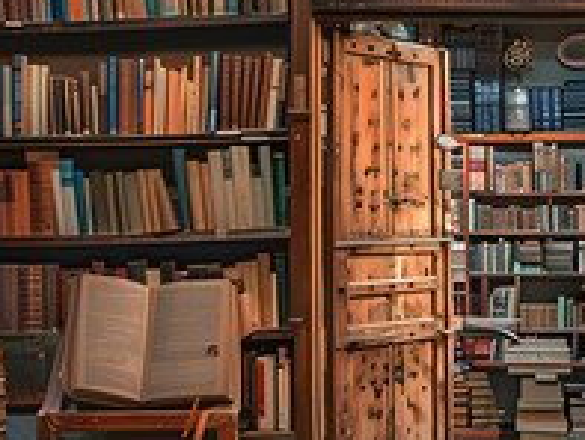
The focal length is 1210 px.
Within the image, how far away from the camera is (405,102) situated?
18.3 feet

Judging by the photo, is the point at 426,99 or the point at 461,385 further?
the point at 461,385

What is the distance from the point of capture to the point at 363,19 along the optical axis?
498 cm

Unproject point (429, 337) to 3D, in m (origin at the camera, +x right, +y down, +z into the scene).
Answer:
(0.64, 0.55, 5.60)

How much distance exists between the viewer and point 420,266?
562 centimetres

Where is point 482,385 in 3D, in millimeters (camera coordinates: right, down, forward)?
(1272, 1102, 7983)

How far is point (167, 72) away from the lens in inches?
199

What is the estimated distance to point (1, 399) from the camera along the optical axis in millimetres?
4610

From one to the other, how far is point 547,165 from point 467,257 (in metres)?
0.89

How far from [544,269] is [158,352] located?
4909 mm

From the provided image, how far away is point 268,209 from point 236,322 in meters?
0.61

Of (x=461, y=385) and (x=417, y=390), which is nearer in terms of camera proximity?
(x=417, y=390)

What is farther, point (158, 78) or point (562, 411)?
point (562, 411)

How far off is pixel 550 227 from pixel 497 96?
40.6 inches

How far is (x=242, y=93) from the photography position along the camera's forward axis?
197 inches

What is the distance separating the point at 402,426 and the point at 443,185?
1.16m

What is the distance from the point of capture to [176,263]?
206 inches

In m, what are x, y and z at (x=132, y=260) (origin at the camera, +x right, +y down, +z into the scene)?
(-0.66, 0.17, 5.27)

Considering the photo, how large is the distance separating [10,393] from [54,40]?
4.87 ft

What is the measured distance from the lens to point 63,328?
4.86 metres

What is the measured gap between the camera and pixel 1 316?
5.24 m
